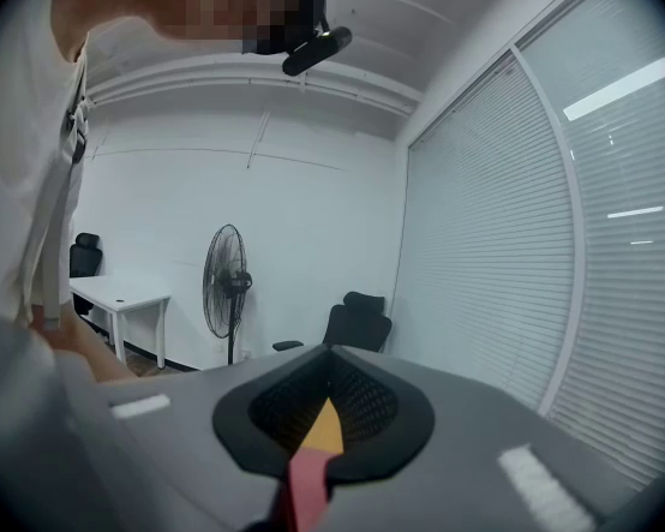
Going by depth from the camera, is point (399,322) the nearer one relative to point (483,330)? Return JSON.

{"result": false}

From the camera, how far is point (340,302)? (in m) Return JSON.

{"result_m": 1.57}

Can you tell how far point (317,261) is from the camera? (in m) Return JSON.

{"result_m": 1.53}

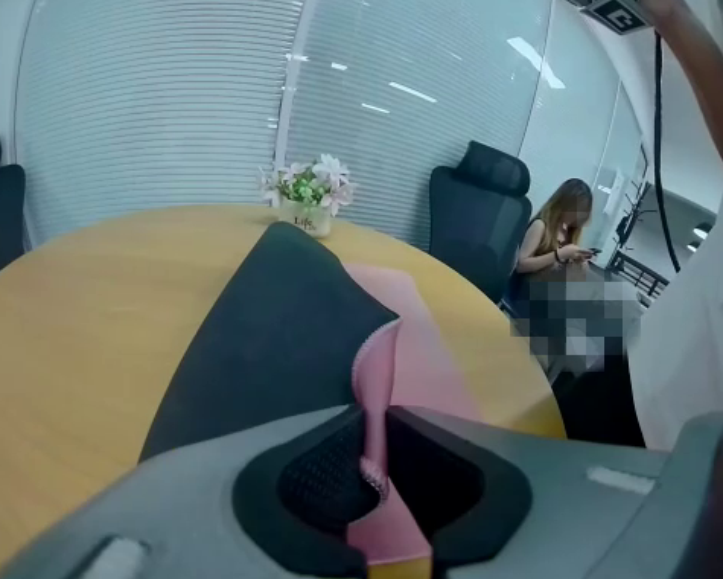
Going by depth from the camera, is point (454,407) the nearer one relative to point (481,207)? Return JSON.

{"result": true}

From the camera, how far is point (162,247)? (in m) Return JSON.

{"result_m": 0.36}

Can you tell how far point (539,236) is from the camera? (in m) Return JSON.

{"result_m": 1.04}

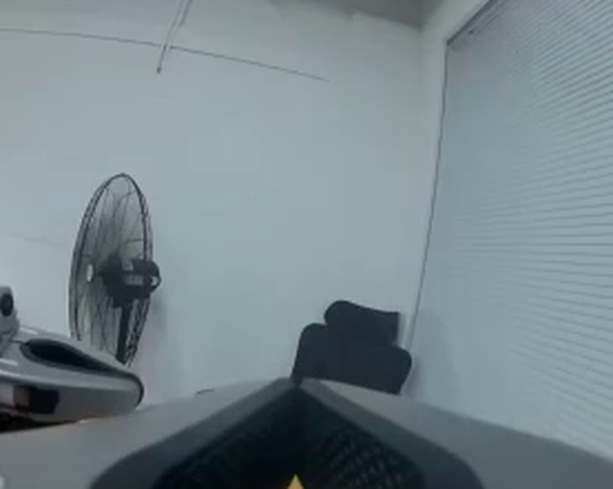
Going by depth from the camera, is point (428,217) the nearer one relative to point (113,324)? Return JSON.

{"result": false}

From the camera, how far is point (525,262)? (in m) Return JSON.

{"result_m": 0.87}

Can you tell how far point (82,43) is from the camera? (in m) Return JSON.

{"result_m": 1.35}

